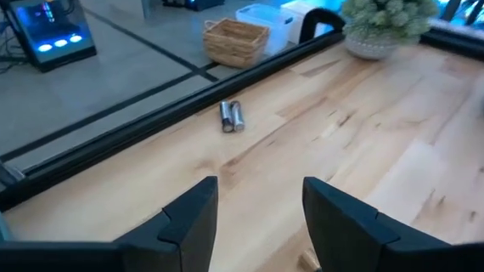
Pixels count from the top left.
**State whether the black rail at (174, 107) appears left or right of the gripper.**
Left.

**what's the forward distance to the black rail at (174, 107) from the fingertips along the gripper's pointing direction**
0.253 m.

